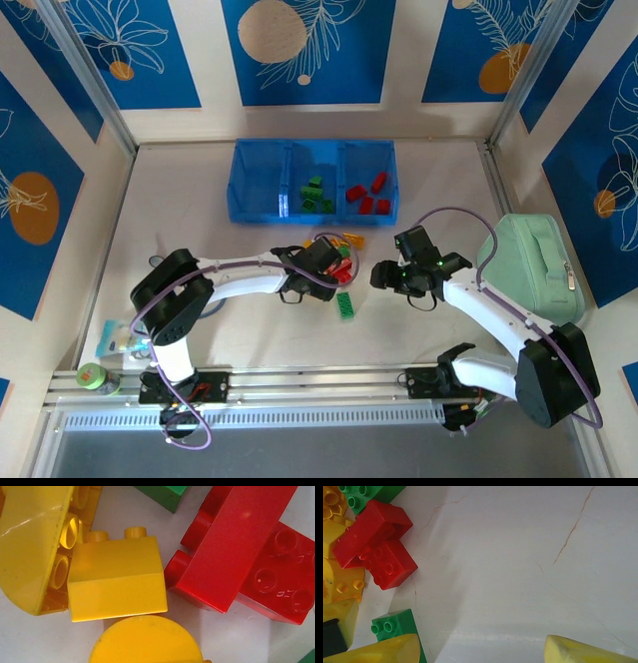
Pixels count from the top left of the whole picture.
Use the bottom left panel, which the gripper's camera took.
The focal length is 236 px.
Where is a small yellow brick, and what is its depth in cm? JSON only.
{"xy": [116, 577], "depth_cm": 7.6}
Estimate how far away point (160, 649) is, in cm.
7.7
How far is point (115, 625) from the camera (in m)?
0.08
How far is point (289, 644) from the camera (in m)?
0.11
